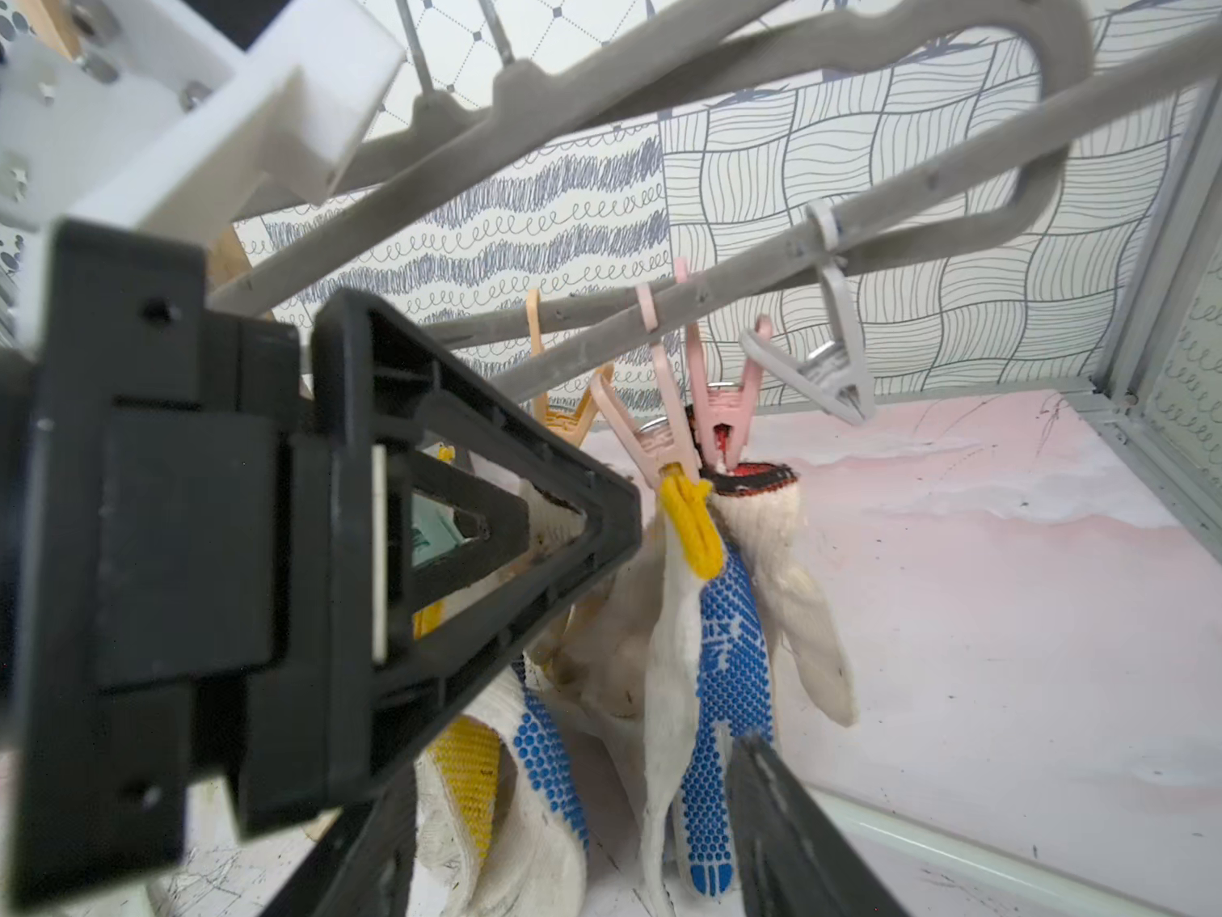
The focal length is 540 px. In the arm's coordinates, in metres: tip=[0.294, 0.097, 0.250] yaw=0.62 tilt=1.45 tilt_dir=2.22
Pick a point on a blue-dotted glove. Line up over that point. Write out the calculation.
Blue-dotted glove: at (724, 657)
Going straight down, the gripper lands: below the picture
Offset right in the picture: about 0.041 m
Offset up in the picture: about 0.086 m
Picture right, in the arm's axes = (cos(yaw), sin(yaw)) = (cos(0.62), sin(0.62)) = (0.814, 0.581)
Picture up, in the arm's axes = (-sin(yaw), cos(yaw)) = (-0.581, 0.814)
Move = offset right * picture right + offset up * picture up = 0.041 * (0.814, 0.581) + 0.086 * (-0.581, 0.814) = (-0.017, 0.094) m
Goal = tip + move = (0.294, 0.097) + (-0.017, 0.094) = (0.277, 0.191) m
Length of the move = sqrt((-0.017)^2 + 0.094^2) = 0.096 m
Lined up to begin with (within 0.02 m)? 0.096 >= 0.02, so no
